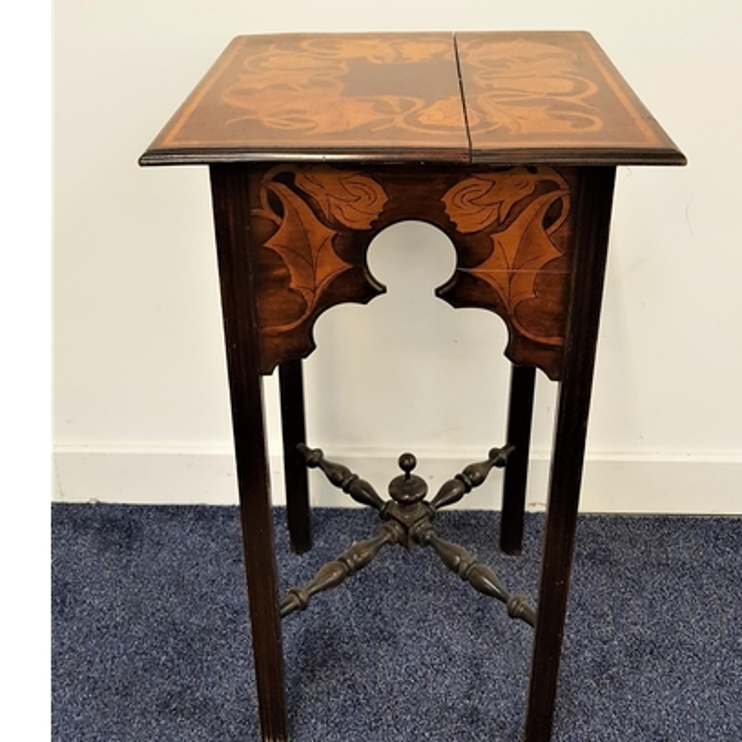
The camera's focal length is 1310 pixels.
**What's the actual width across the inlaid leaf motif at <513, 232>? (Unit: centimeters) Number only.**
8.8

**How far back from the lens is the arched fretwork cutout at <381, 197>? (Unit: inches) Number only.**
44.1

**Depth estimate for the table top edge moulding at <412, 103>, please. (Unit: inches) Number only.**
45.6

